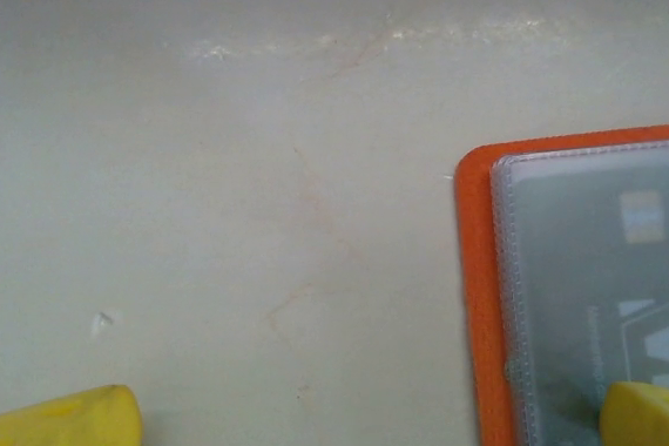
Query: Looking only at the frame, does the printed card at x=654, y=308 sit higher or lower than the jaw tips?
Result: higher
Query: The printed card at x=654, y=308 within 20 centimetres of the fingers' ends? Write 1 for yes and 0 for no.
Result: 1
